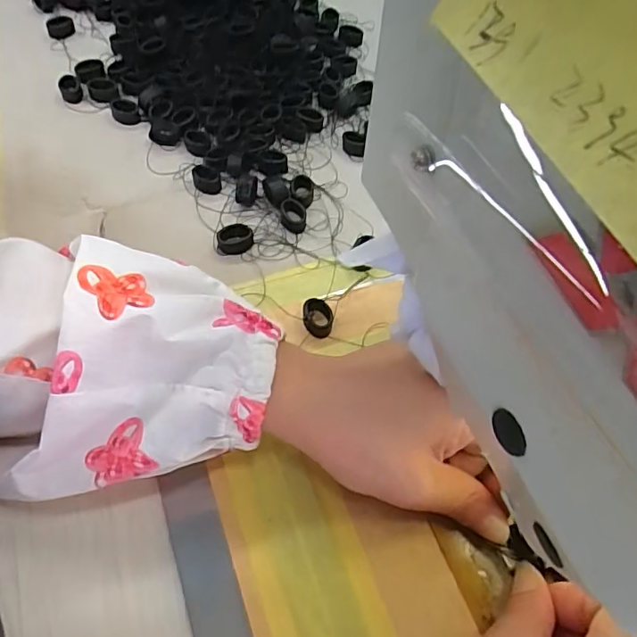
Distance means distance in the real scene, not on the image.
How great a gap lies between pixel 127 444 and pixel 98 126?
0.852 feet

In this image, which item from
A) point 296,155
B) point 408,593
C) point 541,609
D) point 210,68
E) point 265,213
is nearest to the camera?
point 541,609

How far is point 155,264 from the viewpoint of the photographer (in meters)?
0.23

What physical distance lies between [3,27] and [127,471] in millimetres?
418

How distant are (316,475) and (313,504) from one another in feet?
0.04

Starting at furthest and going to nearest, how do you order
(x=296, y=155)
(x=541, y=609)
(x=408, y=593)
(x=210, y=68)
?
(x=210, y=68) → (x=296, y=155) → (x=408, y=593) → (x=541, y=609)

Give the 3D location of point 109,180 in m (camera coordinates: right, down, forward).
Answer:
(-0.134, -0.088, 0.343)

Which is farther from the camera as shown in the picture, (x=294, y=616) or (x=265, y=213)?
(x=265, y=213)

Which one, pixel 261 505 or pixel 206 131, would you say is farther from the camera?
pixel 206 131

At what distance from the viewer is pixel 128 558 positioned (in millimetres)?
230

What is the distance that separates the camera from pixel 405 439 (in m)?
0.21

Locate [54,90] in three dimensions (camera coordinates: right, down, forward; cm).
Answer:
(-18.7, -16.1, 38.1)

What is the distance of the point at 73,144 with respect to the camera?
0.36 meters

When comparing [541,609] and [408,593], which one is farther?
[408,593]

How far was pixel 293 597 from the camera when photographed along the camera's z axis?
221 millimetres

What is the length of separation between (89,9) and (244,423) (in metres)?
0.41

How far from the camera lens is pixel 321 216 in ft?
1.10

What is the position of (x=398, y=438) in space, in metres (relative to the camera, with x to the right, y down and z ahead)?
(0.031, 0.047, 0.208)

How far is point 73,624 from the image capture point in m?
0.21

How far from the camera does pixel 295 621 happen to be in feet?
0.71

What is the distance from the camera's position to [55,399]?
0.20 metres

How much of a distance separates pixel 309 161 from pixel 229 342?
190mm

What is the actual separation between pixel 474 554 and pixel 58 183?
0.31 metres
